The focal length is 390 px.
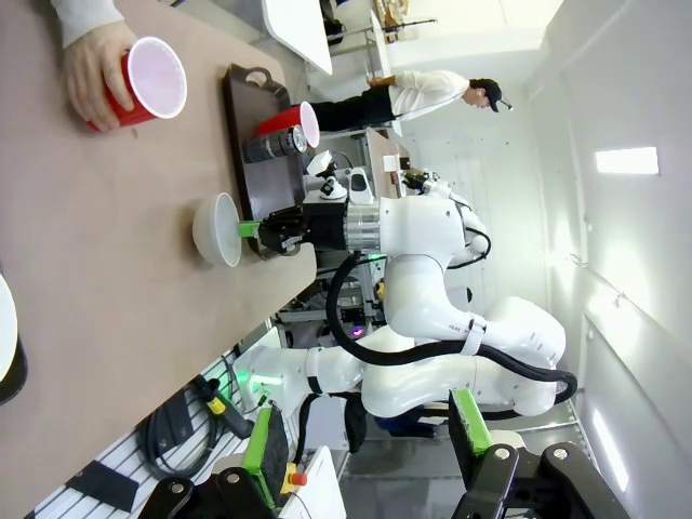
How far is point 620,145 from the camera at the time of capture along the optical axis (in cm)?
232.3

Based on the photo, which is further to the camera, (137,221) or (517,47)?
(517,47)

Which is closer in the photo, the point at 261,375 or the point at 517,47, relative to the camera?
the point at 261,375

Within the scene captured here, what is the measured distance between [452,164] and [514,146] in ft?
2.532

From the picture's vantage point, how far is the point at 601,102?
246.0 centimetres

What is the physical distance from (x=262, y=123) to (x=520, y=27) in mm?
3906

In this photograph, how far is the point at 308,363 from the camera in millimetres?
850

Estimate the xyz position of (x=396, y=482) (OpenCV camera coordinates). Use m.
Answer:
(0.413, 1.506, 2.450)

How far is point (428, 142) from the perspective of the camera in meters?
4.275

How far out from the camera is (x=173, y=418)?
58.4cm

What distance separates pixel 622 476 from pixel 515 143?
11.848 feet

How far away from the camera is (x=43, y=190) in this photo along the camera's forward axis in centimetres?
34.9

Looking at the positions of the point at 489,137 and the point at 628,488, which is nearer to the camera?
the point at 628,488

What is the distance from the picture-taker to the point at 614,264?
102.92 inches

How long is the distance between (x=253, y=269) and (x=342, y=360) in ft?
0.895

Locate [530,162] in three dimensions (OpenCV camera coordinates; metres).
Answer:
(2.218, -1.209, 4.027)

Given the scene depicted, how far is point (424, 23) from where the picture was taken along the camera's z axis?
362.7 cm

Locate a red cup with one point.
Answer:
(151, 81)
